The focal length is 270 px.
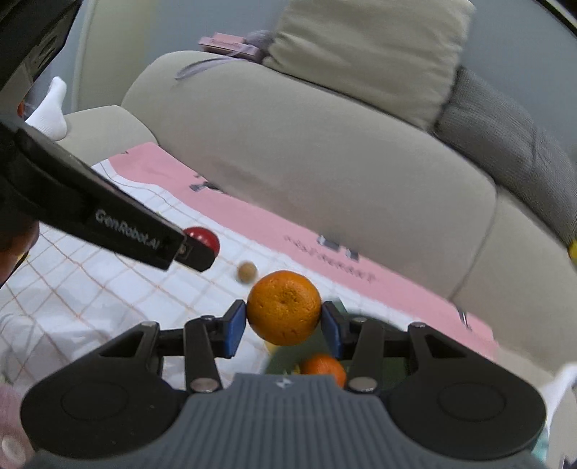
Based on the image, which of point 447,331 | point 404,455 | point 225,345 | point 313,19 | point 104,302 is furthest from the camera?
point 313,19

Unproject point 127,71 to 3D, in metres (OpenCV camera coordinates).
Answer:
(-0.851, -0.912, 1.040)

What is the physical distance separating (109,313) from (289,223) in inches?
13.94

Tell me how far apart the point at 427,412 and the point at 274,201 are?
1.677ft

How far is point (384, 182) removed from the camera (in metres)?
0.483

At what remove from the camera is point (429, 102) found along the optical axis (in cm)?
47.0

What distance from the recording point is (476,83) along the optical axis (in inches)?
16.81

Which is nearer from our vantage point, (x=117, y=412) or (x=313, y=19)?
(x=117, y=412)

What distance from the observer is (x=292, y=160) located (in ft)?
1.688

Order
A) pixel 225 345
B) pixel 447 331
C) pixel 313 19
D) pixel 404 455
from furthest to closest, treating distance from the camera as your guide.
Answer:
1. pixel 313 19
2. pixel 447 331
3. pixel 225 345
4. pixel 404 455

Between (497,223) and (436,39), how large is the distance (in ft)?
1.375

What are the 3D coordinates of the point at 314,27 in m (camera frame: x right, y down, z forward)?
(0.062, -0.477, 0.459)

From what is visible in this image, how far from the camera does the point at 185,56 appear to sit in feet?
1.848

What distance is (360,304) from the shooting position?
15.43 inches

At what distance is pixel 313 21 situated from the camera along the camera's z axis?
45.4cm

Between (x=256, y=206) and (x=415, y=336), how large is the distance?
492 mm

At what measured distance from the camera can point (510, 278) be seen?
437 mm

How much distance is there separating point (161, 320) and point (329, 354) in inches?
7.26

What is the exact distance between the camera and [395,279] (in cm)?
47.2

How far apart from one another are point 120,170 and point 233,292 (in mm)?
383

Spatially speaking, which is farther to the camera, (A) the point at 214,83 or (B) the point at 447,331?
(A) the point at 214,83

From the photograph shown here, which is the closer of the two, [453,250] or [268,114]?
[453,250]

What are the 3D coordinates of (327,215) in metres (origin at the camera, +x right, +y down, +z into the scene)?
(0.078, -0.053, 0.517)
